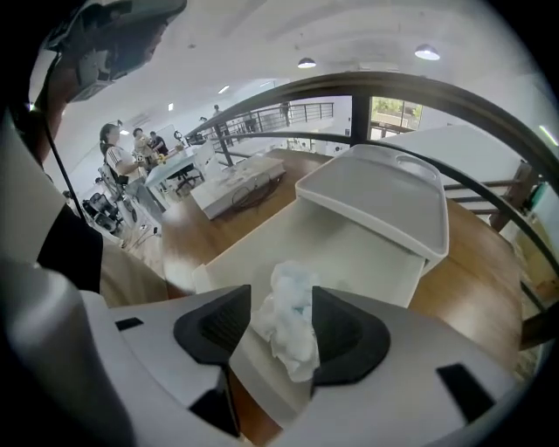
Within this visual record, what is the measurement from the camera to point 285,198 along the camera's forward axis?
1.170 ft

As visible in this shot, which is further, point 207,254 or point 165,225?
point 165,225

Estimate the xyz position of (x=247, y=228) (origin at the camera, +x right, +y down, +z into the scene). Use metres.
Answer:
(-0.080, 0.016, 0.312)

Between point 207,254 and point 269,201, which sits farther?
point 269,201

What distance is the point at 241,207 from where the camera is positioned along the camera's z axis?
14.42 inches

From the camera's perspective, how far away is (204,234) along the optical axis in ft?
1.057

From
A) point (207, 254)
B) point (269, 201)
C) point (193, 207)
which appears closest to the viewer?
point (207, 254)

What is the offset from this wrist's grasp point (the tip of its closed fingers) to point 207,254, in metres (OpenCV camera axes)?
(-0.162, 0.023, 0.171)

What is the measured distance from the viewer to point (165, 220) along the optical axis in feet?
1.321

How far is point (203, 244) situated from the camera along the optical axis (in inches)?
11.77

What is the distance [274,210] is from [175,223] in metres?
0.345

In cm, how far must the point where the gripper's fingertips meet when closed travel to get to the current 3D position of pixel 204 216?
35.8

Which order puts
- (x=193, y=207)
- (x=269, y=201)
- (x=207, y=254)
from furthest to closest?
(x=193, y=207)
(x=269, y=201)
(x=207, y=254)

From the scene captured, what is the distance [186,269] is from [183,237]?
0.363 feet

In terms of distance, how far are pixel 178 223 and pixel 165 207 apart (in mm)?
1260

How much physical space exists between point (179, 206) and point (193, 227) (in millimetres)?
188

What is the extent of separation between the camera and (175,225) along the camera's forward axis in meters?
0.369

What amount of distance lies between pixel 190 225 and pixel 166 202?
133.7 cm

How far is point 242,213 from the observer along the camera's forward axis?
0.349 metres

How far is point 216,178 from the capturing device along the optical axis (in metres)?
0.461

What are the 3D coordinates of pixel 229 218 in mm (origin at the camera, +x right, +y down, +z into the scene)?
(-140, -9, 345)

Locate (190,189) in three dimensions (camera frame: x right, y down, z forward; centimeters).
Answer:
(-193.4, -70.8, 247.7)

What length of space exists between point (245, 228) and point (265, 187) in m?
0.160

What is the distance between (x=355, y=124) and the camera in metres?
0.364
